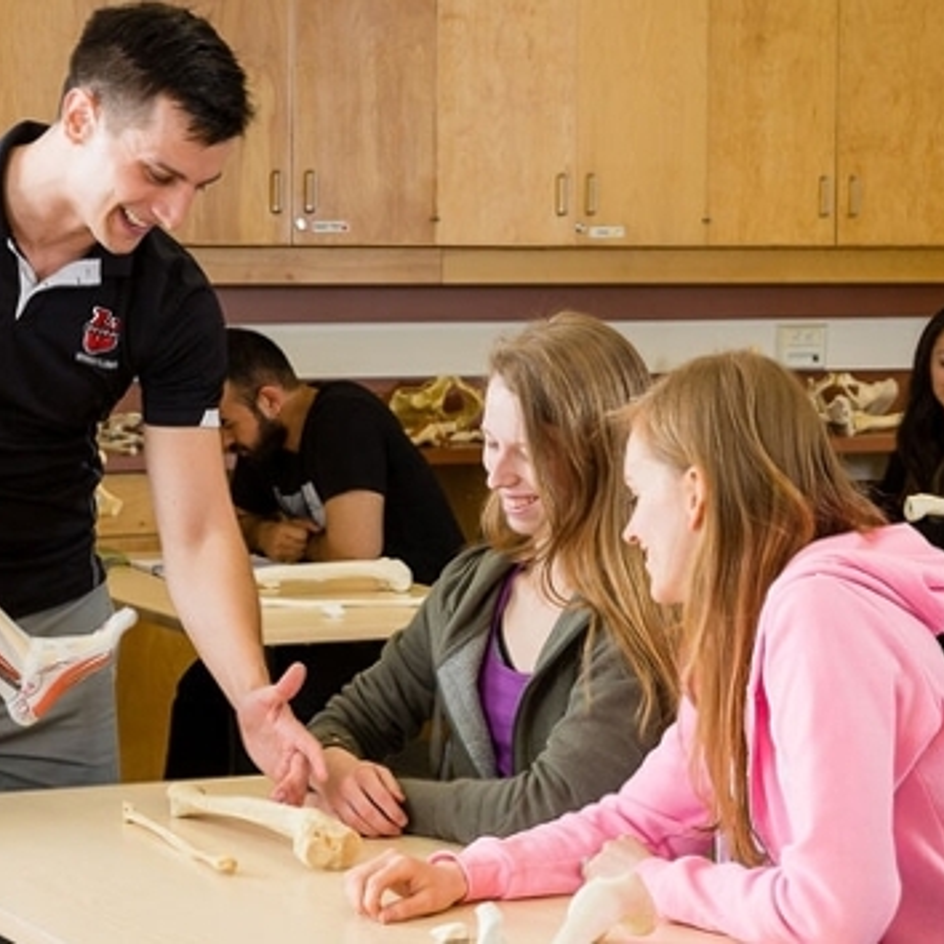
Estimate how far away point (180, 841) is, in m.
2.559
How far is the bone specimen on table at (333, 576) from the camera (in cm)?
501.2
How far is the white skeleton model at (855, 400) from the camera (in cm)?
727.3
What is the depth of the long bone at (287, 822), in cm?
255.1
